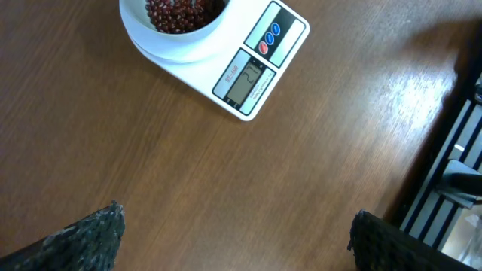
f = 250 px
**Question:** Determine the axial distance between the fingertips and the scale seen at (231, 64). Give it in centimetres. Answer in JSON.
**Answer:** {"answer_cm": 24.1}

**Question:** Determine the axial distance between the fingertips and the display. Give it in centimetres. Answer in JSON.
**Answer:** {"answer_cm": 23.6}

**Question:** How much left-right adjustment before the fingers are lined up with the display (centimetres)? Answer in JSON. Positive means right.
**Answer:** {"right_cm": 0.7}

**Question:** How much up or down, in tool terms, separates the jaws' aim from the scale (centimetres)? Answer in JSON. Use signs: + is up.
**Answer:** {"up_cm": 1.8}

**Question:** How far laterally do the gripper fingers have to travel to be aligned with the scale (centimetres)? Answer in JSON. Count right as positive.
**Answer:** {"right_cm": -1.2}

